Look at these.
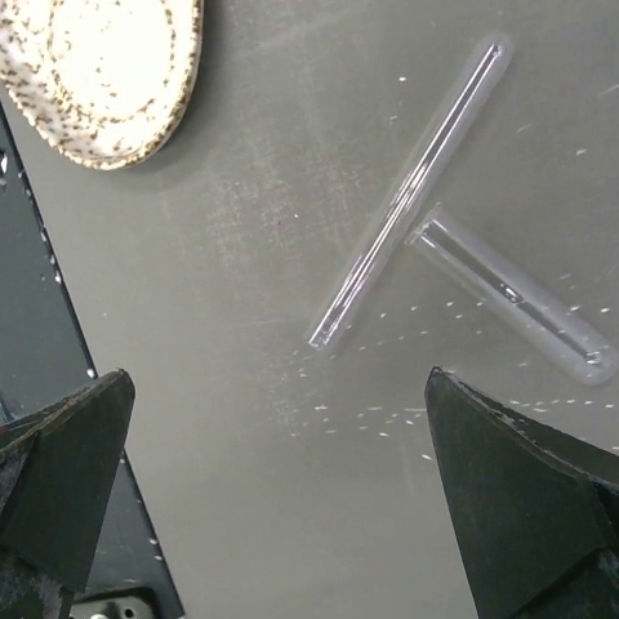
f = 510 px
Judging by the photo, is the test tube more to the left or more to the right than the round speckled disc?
Right
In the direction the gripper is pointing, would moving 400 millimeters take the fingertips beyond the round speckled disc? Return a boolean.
True
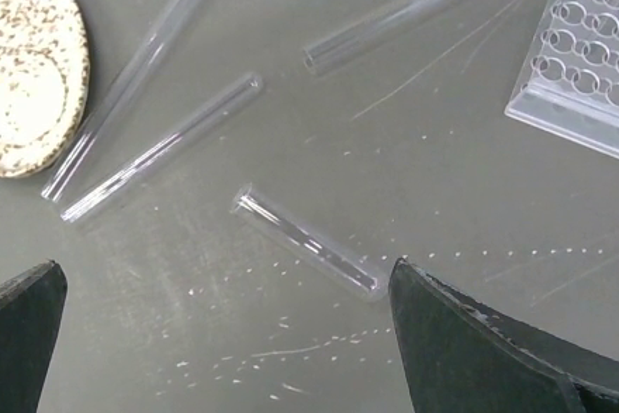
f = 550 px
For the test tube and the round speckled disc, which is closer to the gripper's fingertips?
The test tube
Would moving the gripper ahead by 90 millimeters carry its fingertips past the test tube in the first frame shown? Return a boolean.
False
